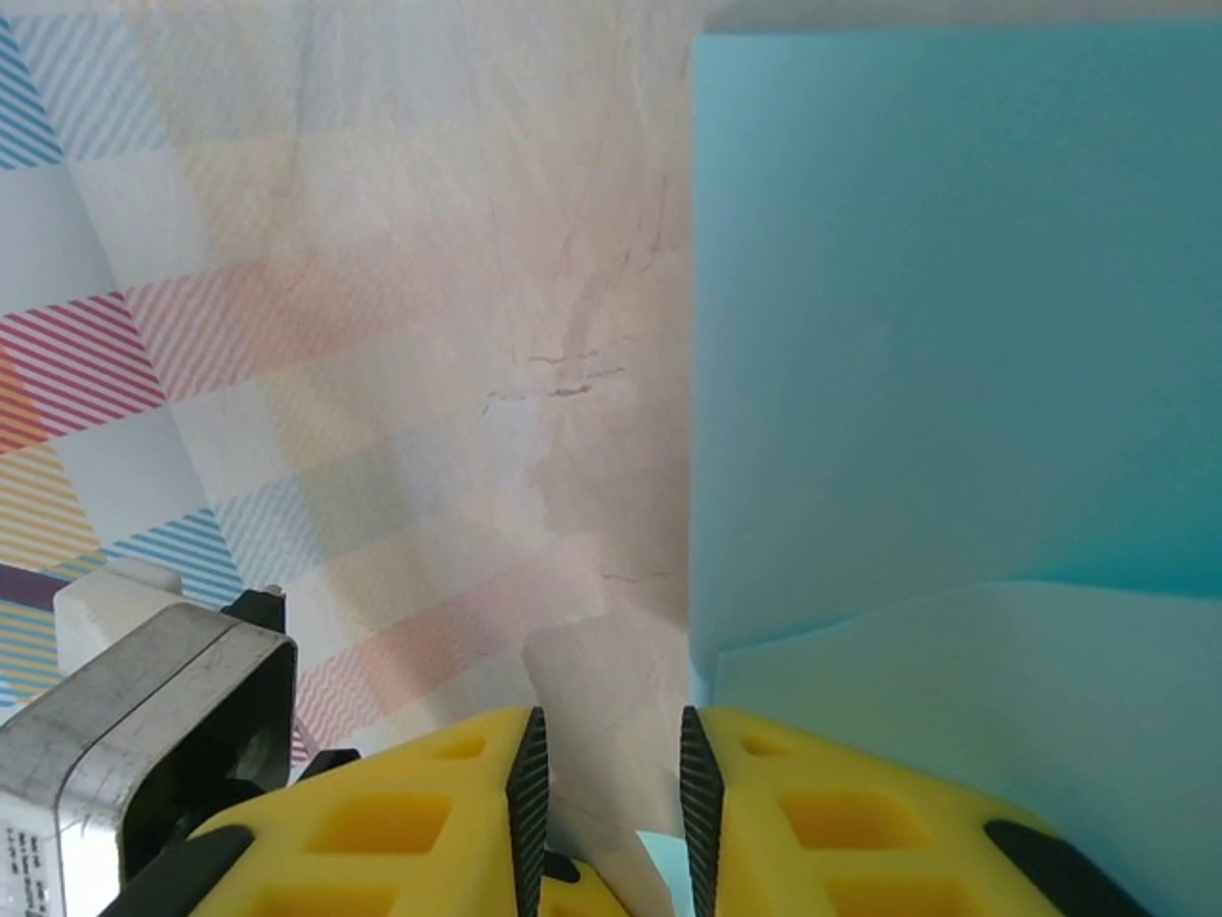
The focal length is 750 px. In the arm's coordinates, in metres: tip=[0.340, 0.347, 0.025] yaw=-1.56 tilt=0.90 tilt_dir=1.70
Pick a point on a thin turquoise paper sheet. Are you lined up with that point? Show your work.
Thin turquoise paper sheet: at (961, 228)
Spot straight below the gripper: (691, 691)
Error right in the image: about 0.023 m
Error up in the image: about 0.065 m
Image right, in the arm's axes = (cos(yaw), sin(yaw)) = (cos(-1.56), sin(-1.56)) = (0.011, -1.000)
Image up, in the arm's axes = (-sin(yaw), cos(yaw)) = (1.000, 0.011)
Move = error right * image right + error up * image up = 0.023 * (0.011, -1.000) + 0.065 * (1.000, 0.011) = (0.065, -0.022) m
New position = tip + move = (0.340, 0.347) + (0.065, -0.022) = (0.405, 0.325) m
Distance to move = sqrt(0.065^2 + (-0.022)^2) = 0.069 m
Lined up (within 0.02 m)? 0.069 >= 0.02, so no
